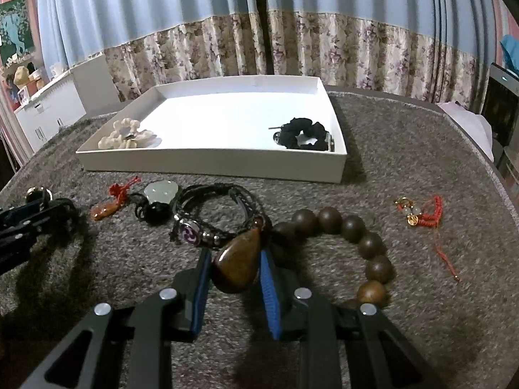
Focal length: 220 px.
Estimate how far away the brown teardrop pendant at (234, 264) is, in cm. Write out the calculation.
True size ≈ 3.3 cm
Edges: (230, 293), (240, 233)
Apparent size = √((240 − 230)² + (293 − 233)²) = 61 px
Depth = focal length × true size ÷ apparent size = 220 × 3.3 ÷ 61 = 11.9 cm
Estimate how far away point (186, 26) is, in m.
1.116
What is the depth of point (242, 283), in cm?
10.9
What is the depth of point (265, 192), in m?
0.196
